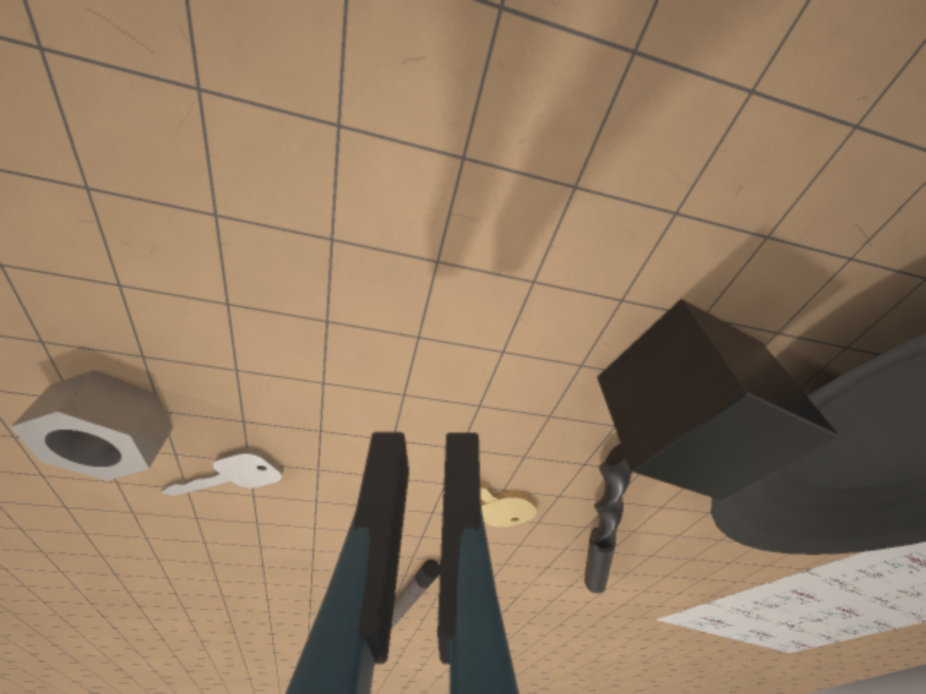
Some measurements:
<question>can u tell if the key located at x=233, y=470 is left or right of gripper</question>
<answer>left</answer>
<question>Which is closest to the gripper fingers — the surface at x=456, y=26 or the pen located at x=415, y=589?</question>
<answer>the surface at x=456, y=26</answer>
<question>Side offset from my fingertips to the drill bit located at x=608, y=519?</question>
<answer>7.3 cm right</answer>
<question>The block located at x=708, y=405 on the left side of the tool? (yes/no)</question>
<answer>no</answer>
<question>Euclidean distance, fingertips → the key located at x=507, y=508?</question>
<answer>11.6 cm</answer>
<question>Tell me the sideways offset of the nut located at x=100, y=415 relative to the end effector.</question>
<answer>10.0 cm left</answer>
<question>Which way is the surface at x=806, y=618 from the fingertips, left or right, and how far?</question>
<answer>28.0 cm right</answer>
